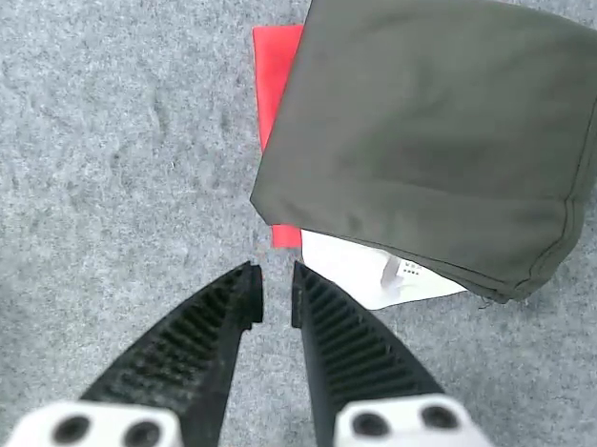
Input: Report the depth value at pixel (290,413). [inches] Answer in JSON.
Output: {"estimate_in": 11.6}
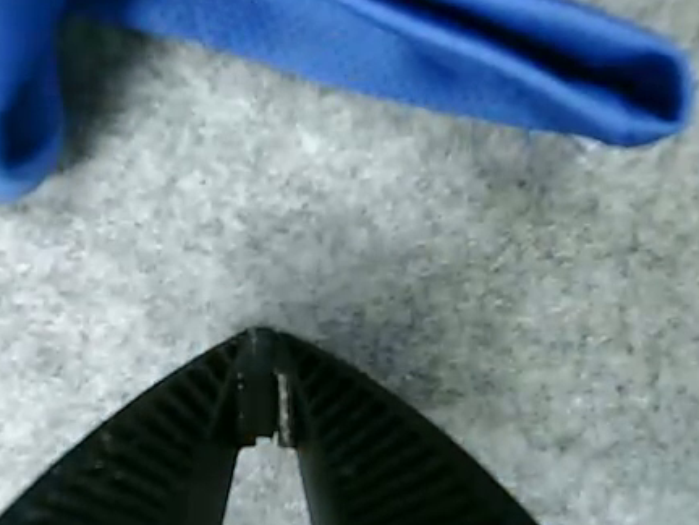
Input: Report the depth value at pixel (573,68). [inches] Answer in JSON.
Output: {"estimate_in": 4.0}
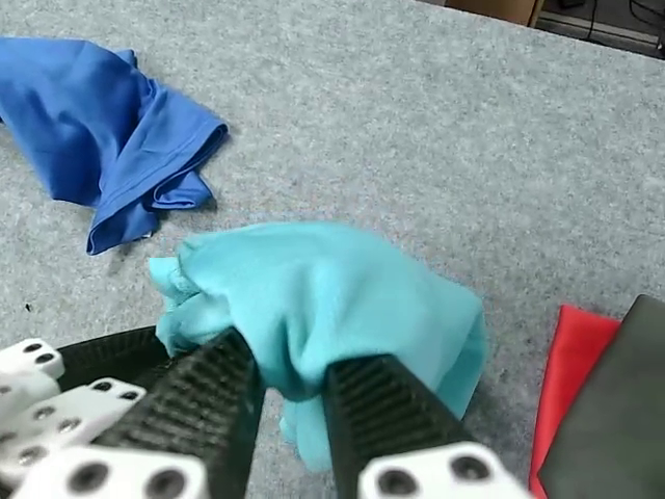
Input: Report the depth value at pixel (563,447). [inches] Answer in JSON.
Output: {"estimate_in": 11.5}
